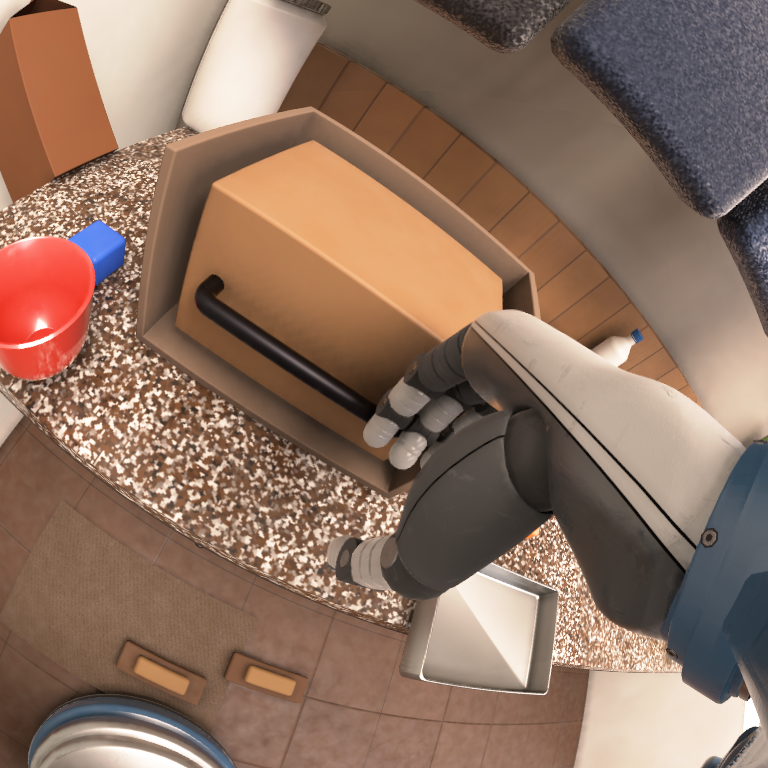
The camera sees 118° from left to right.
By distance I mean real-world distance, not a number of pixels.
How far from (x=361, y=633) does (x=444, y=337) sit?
1259mm

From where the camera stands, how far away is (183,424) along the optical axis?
0.957 feet

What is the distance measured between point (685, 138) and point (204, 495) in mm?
565

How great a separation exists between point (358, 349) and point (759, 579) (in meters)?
0.25

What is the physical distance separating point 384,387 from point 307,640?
1128 millimetres

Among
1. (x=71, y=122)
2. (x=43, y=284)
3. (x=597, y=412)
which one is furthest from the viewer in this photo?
(x=71, y=122)

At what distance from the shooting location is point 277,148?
0.975 feet

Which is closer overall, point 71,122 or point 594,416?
point 594,416

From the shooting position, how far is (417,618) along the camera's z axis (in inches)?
11.99

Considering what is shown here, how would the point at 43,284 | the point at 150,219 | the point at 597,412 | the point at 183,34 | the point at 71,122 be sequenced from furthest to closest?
the point at 183,34 → the point at 71,122 → the point at 43,284 → the point at 150,219 → the point at 597,412

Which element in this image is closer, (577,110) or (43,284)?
(43,284)

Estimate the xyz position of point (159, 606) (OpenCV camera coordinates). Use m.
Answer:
(-0.651, 0.646, 0.814)

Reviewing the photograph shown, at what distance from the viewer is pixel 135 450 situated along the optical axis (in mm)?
256

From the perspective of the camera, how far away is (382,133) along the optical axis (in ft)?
2.10

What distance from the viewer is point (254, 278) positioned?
0.24m

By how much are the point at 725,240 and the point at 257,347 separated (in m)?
0.59

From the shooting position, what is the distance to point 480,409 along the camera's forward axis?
0.792ft

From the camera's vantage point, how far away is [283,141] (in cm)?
29.6

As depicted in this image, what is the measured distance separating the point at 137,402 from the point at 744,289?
1.28m

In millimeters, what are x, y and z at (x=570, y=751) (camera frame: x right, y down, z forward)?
(1037, 2043, 1162)

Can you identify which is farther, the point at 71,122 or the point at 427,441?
the point at 71,122

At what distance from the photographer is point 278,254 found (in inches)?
8.86

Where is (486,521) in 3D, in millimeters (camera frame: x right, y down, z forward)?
(29, 39, 100)
